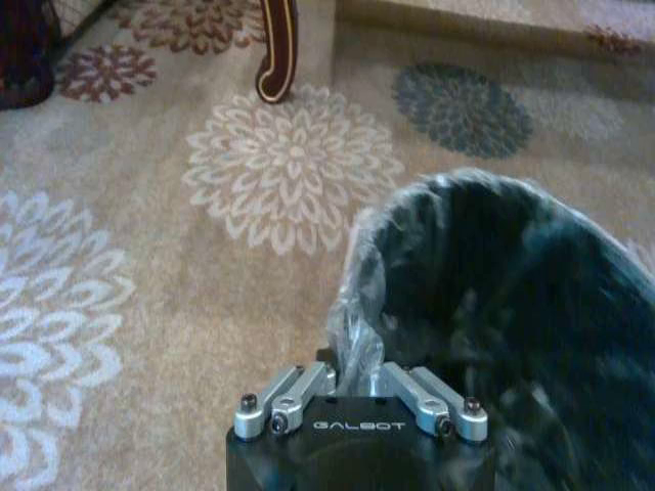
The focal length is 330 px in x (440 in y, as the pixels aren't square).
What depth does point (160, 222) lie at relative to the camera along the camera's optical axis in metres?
0.563

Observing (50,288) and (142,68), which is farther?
(142,68)

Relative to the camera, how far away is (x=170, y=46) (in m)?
0.886

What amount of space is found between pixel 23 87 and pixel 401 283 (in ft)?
2.740

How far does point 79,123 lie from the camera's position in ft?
2.241

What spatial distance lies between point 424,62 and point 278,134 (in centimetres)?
51.6

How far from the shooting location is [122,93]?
2.475 ft

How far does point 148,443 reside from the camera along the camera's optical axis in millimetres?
382

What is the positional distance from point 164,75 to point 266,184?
0.401 metres

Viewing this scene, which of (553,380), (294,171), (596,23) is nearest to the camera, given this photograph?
(553,380)

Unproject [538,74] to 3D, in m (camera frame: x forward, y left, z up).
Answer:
(1.024, -0.642, 0.403)

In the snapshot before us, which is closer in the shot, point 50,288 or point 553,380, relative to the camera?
point 553,380

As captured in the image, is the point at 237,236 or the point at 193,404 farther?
the point at 237,236

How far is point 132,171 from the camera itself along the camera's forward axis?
623mm

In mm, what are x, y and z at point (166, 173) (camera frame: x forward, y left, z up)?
(630, 315, 106)

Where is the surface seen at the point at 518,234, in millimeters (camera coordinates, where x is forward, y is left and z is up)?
(242, -137, 7)

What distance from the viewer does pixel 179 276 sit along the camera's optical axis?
1.671ft

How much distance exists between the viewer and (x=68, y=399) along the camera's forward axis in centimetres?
39.7

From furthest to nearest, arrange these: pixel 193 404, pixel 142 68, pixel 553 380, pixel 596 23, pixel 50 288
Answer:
pixel 596 23 → pixel 142 68 → pixel 50 288 → pixel 193 404 → pixel 553 380

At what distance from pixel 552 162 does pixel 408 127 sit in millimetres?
343

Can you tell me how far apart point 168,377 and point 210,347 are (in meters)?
0.058

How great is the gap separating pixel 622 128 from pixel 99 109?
51.30 inches

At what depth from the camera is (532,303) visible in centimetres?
24.3
